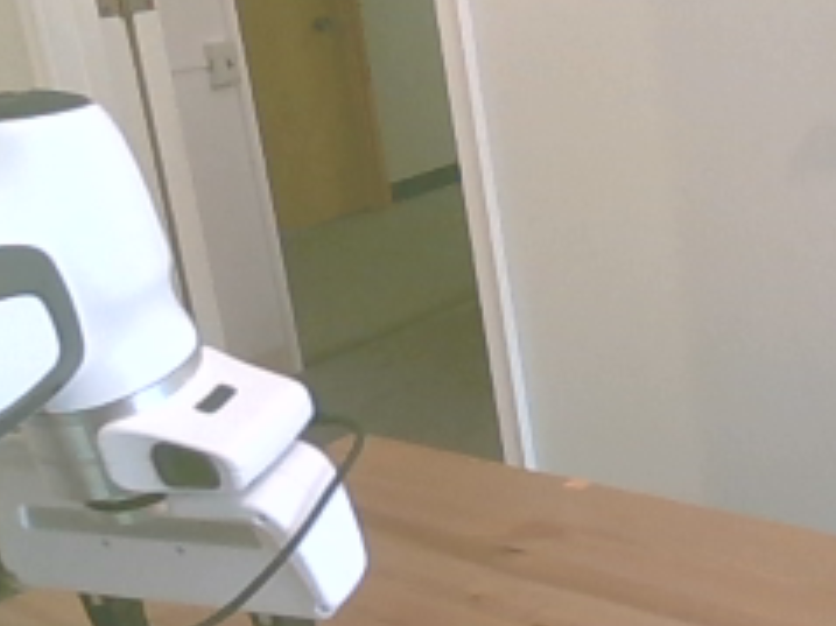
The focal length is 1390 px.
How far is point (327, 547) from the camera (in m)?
0.630
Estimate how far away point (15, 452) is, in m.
0.683
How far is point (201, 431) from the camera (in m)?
0.606
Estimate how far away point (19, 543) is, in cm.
69.7
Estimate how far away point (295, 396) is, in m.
0.635
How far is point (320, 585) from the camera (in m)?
0.630
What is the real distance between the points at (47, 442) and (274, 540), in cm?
10.9
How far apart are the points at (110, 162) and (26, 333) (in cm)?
8.4
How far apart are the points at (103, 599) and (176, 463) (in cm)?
14.2
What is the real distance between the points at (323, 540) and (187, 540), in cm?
7.2
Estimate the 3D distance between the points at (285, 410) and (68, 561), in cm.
15.8
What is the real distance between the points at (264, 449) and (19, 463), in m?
0.149
